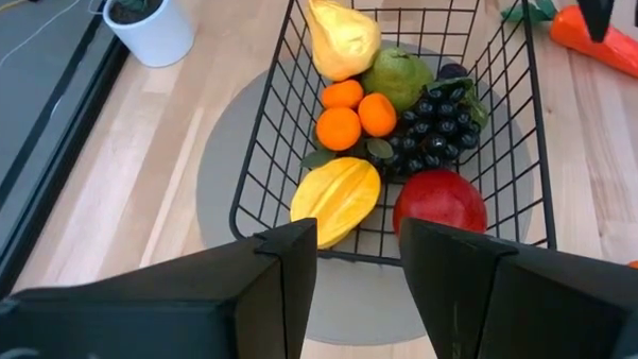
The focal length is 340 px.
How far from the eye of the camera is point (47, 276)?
15.48 inches

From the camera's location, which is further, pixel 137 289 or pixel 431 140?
pixel 431 140

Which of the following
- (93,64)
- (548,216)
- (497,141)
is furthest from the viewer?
(93,64)

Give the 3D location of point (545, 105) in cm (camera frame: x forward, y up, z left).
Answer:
(39.0, 8.6, -26.2)

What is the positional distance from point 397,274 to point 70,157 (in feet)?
1.431

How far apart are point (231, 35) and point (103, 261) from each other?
0.353 metres

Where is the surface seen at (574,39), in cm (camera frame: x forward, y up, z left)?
(40.2, 16.8, -30.8)

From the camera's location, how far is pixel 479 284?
2.59 inches

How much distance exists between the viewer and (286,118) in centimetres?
43.5

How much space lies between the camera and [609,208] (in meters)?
0.330

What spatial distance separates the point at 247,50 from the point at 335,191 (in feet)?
0.995

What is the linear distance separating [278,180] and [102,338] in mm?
360

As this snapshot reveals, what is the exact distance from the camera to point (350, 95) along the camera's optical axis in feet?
1.147

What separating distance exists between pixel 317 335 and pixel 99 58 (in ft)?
1.639

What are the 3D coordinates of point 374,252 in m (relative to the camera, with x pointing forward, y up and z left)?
(0.342, -0.072, -0.055)

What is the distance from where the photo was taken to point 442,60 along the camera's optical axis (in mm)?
439

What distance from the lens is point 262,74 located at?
47.4cm

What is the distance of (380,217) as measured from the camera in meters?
0.354

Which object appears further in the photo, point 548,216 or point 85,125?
point 85,125

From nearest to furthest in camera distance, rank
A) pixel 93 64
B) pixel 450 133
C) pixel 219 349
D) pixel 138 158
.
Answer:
pixel 219 349 → pixel 450 133 → pixel 138 158 → pixel 93 64

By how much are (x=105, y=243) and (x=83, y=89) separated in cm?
23.6

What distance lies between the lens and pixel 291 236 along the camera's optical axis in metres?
0.076
